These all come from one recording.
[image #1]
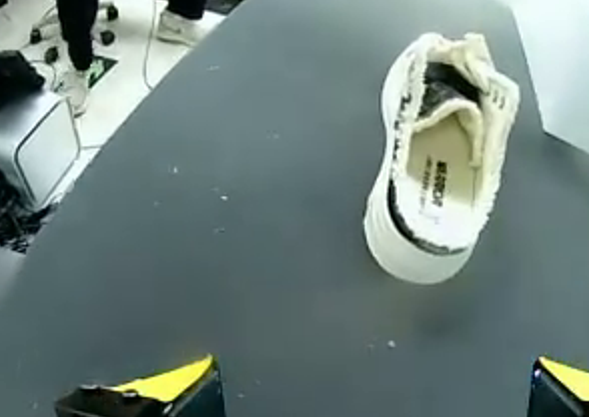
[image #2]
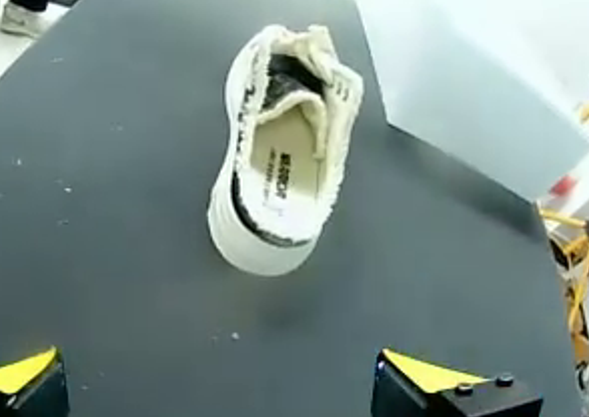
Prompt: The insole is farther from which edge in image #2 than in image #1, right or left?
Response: right

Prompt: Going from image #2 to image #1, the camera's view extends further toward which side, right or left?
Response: left

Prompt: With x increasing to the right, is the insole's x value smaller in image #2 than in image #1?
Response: yes

